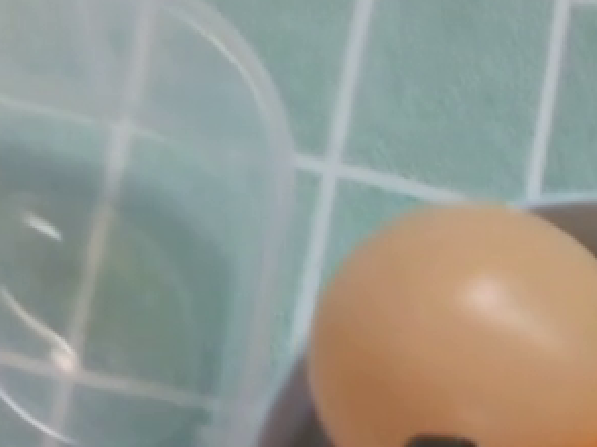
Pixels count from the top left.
<question>What is the distance between pixel (135,362) and pixel (551,161), measured point to point, in cm?</question>
<answer>~8.8 centimeters</answer>
<question>Distance of pixel (120,64) from the lens, in cm?</question>
<answer>~23.7 centimeters</answer>
<question>depth of pixel (167,169)
I need it in cm.</question>
<answer>~23.3 centimeters</answer>
<question>Check whether the distance from the camera to pixel (74,291) is below 18 centimeters. Write 1 for yes and 0 for no.</question>
<answer>0</answer>
